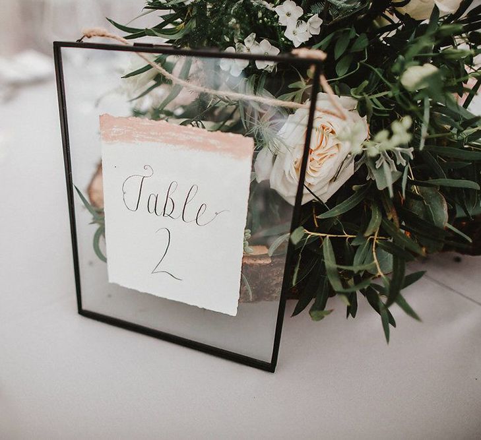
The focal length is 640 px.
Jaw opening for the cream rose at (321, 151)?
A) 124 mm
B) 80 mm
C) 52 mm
B
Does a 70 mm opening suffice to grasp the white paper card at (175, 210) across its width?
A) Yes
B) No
B
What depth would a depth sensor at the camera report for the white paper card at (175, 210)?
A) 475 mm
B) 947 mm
A
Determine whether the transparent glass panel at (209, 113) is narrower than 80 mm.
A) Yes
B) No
B
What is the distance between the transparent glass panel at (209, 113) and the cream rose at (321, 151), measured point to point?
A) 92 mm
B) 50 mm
A
